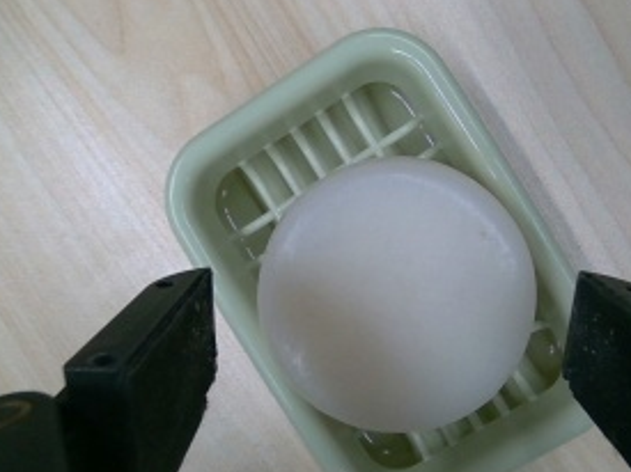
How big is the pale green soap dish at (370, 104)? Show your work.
True span ~ 12.1 cm
Edges: (271, 90), (510, 470)
Span in the image = sqrt((510 - 271)**2 + (470 - 90)**2) = 449 px
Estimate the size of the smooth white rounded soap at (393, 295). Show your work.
True span ~ 6.3 cm
Edges: (260, 295), (535, 295)
Span in the image = 535 - 260 = 275 px
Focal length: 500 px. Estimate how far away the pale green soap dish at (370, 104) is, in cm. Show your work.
Depth = focal length * true span / span in the image = 500 * 12.1 / 449 = 13.5 cm
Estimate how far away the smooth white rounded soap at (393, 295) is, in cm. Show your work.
Depth = focal length * true span / span in the image = 500 * 6.3 / 275 = 11.5 cm
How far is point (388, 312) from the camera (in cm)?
11.1
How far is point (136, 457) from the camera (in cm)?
6.6
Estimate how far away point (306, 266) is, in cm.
11.3
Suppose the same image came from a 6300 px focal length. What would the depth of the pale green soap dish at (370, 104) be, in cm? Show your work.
Depth = focal length * true span / span in the image = 6300 * 12.1 / 449 = 169.8 cm
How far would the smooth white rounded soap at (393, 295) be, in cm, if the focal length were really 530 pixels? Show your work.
Depth = focal length * true span / span in the image = 530 * 6.3 / 275 = 12.1 cm
